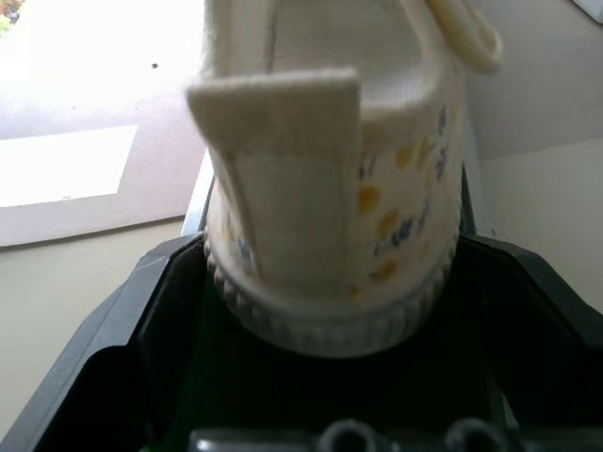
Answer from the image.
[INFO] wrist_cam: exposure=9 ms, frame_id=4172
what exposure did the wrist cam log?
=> The wrist cam logged an exposure of 9 ms.
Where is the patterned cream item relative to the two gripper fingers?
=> between them
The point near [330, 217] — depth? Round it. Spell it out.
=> Six centimetres
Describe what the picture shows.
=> A close-up wrist-camera view of a cream-coloured item with a small yellow and blue pattern and a ridged rim, with dark gripper parts on both sides and pale surfaces behind.
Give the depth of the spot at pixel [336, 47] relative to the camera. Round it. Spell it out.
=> Seven centimetres
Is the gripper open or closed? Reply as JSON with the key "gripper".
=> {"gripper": "open"}
